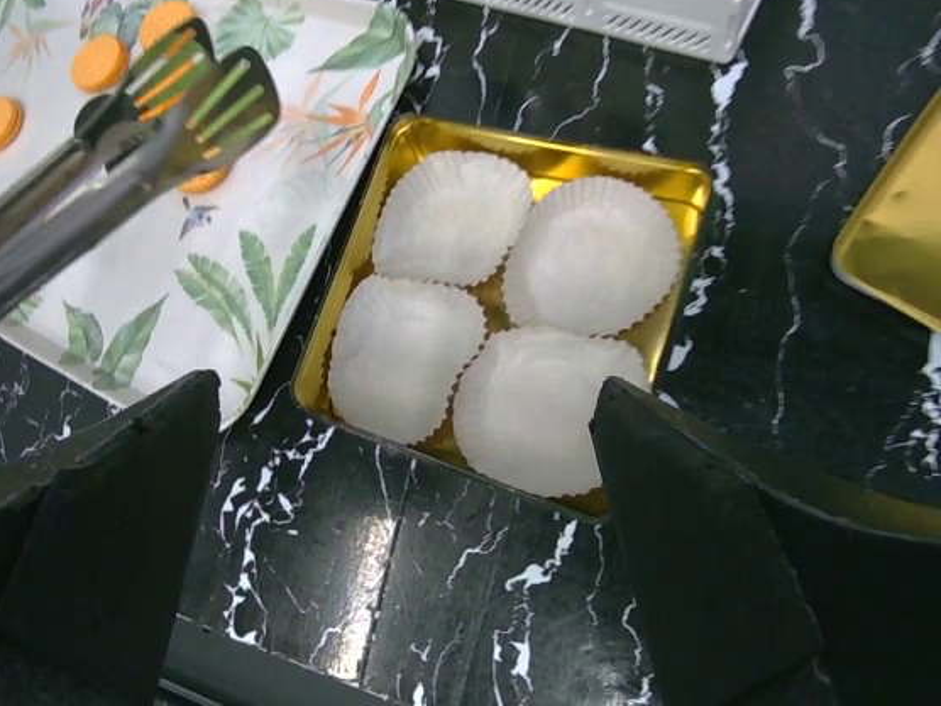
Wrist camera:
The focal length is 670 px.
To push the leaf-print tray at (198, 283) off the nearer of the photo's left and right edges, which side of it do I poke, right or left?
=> right
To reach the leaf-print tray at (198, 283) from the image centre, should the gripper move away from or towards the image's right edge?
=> away from
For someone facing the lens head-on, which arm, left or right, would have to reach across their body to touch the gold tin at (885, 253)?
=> right
